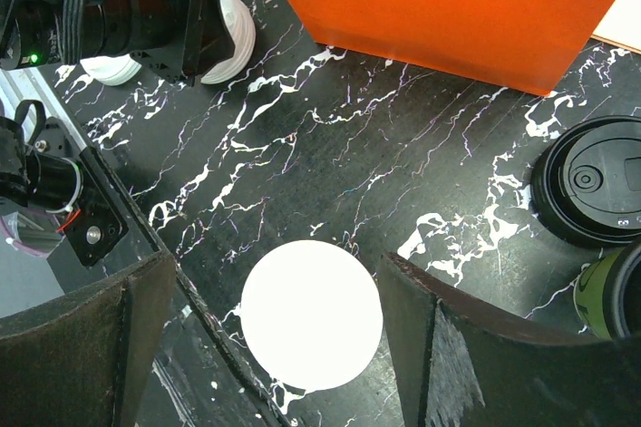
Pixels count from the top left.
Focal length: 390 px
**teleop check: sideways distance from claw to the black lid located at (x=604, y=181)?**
right by 0.211 meters

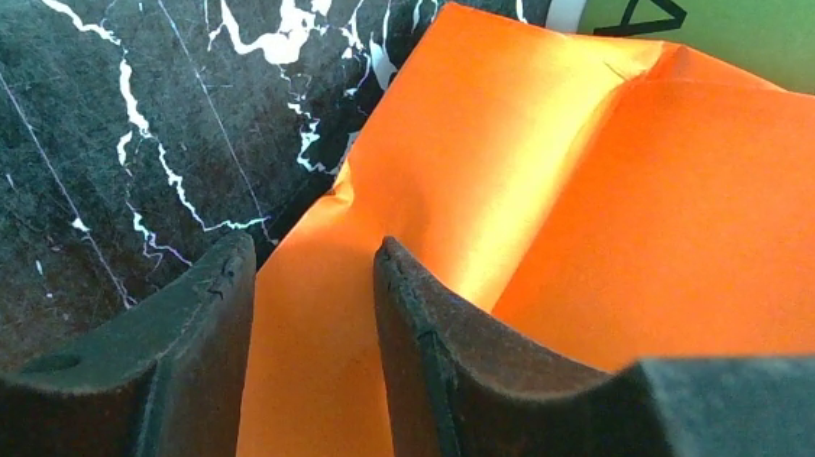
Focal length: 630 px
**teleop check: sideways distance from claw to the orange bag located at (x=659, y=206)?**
right by 0.075 meters

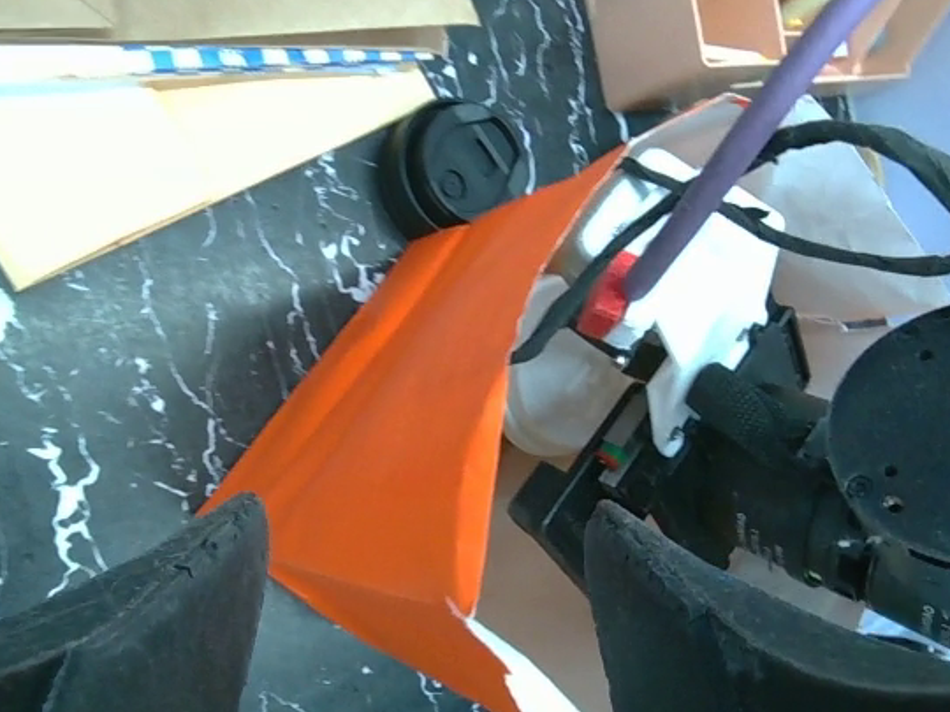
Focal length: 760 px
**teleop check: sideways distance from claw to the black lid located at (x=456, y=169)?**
right by 0.015 meters

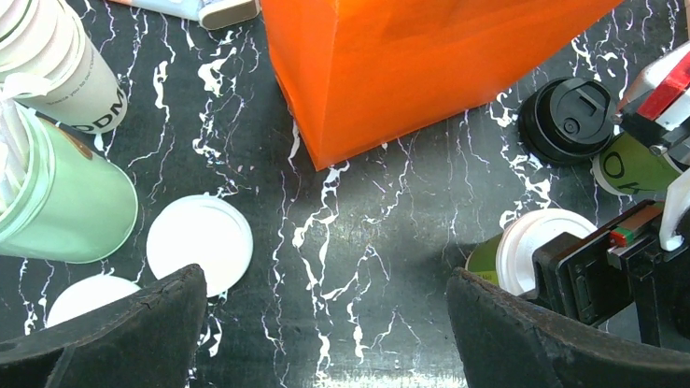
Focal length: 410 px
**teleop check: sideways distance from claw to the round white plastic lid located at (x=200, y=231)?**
left by 0.118 meters

